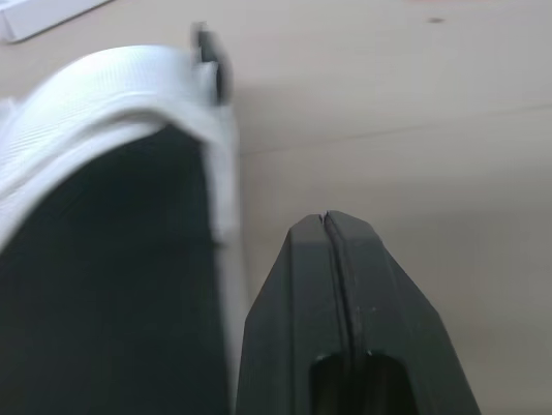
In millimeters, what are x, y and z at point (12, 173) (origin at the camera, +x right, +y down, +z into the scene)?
(-78, -10, 122)

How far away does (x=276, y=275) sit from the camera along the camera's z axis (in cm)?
7.1

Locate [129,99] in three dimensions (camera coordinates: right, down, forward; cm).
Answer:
(-4.2, -3.1, 11.8)

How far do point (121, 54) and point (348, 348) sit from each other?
0.13 meters

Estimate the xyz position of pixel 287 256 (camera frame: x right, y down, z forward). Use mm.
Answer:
(2, 9, 74)

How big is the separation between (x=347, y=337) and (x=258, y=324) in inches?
0.54

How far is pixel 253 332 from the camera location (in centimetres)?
6.2

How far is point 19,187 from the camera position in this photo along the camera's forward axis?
12.3 cm

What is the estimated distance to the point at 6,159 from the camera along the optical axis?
128mm

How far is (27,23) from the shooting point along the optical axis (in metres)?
0.34

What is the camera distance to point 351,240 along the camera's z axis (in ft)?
0.24

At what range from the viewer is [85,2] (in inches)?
14.57

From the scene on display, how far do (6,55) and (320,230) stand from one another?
361mm

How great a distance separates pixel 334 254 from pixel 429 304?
0.02 meters

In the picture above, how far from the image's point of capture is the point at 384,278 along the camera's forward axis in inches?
2.63

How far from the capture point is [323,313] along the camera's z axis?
0.199 feet
